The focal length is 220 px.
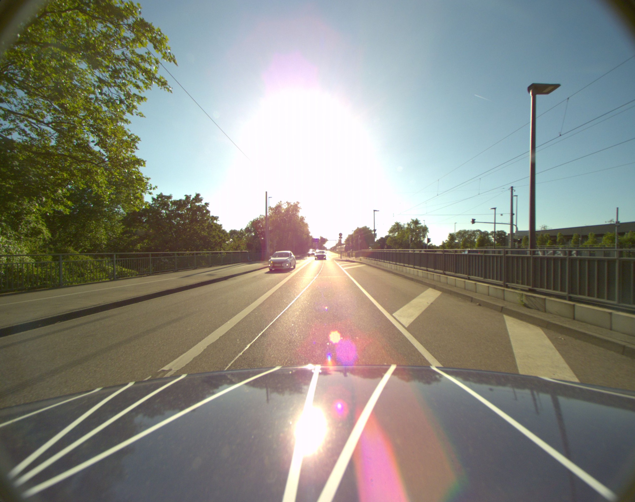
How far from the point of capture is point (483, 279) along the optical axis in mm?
6258

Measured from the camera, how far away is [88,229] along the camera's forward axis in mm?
27940

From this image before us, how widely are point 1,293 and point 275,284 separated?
32.5 feet

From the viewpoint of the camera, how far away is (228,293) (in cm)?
907

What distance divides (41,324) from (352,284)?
924 cm

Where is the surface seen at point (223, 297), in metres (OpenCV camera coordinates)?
(-3.47, 1.61, 8.12)

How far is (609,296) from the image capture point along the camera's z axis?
351 centimetres

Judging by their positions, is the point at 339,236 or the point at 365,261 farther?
the point at 339,236

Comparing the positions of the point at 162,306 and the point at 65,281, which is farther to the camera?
the point at 65,281

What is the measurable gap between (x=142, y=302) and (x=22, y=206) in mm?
7120

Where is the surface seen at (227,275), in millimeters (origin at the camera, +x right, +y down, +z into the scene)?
(-5662, 1370, 13843)

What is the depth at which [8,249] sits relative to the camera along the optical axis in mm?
8297

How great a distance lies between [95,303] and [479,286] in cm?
1169

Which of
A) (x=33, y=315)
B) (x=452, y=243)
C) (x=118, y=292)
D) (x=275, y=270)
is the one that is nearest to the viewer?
(x=33, y=315)

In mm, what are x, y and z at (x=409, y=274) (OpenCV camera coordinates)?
(4650, 1065, 11490)

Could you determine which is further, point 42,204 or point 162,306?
point 42,204

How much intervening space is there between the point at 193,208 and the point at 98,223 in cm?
1404

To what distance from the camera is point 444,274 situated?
27.4ft

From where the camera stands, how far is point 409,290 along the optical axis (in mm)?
8453

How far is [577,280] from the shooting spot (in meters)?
3.93

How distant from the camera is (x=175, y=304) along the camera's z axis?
751cm

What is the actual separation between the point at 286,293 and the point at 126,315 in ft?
15.6

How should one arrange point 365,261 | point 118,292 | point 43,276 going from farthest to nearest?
point 365,261 → point 43,276 → point 118,292
